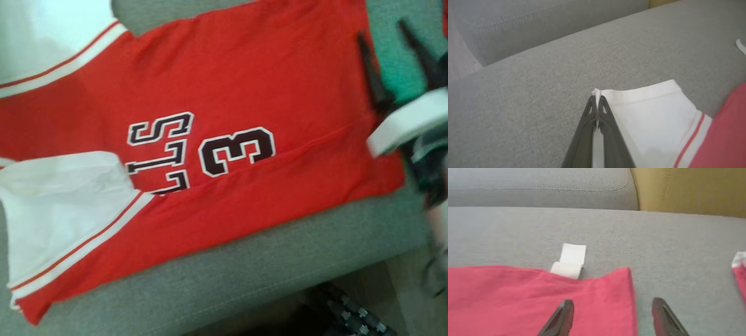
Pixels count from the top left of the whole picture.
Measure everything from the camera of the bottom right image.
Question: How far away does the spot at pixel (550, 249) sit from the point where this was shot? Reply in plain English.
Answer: From where the picture was taken, the spot at pixel (550, 249) is about 226 mm away.

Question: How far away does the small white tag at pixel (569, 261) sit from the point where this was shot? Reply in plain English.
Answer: From where the picture was taken, the small white tag at pixel (569, 261) is about 208 mm away.

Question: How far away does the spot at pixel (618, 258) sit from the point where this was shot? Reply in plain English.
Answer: From where the picture was taken, the spot at pixel (618, 258) is about 215 mm away.

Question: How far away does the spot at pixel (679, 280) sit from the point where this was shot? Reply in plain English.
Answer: From where the picture was taken, the spot at pixel (679, 280) is about 192 mm away.

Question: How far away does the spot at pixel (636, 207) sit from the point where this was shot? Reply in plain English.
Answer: From where the picture was taken, the spot at pixel (636, 207) is about 524 mm away.

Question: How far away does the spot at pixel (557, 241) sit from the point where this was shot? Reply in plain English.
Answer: From where the picture was taken, the spot at pixel (557, 241) is about 241 mm away.

